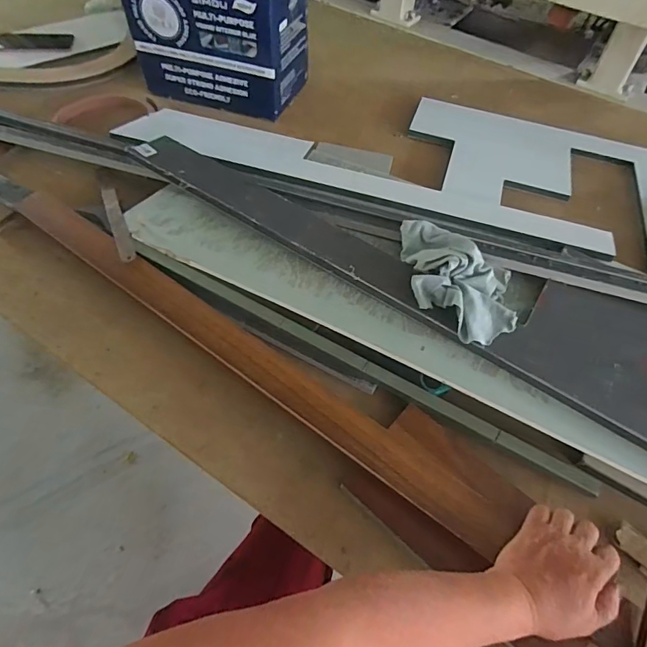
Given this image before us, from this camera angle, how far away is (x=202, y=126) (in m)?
0.82

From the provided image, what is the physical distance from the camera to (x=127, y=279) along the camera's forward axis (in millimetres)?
632

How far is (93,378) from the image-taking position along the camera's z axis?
0.61 metres

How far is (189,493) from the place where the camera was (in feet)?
3.47

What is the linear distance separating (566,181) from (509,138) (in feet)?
0.53

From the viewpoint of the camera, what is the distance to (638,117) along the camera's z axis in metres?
1.02

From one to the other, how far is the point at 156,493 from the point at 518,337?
0.88 meters

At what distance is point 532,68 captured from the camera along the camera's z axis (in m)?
1.13

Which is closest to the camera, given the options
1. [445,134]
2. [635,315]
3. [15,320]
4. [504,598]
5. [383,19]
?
[504,598]

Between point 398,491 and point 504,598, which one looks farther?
point 398,491

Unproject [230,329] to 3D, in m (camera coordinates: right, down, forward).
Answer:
(-0.116, 0.006, 0.587)

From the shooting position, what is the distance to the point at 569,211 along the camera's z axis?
2.582ft

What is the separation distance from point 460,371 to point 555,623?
0.25m

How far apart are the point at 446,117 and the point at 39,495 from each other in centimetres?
124.8

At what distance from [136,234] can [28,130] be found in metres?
0.43

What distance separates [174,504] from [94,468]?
233 mm

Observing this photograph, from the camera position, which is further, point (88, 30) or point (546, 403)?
point (88, 30)

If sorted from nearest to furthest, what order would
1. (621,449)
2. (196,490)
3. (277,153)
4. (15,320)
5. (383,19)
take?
(621,449) → (15,320) → (277,153) → (196,490) → (383,19)

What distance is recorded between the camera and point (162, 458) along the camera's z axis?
1.11 metres

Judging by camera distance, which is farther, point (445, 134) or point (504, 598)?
point (445, 134)

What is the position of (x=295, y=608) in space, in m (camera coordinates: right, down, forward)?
(-0.015, 0.165, 0.277)

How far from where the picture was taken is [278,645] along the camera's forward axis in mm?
240

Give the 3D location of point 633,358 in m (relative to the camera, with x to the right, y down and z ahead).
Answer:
(0.396, 0.045, 0.548)
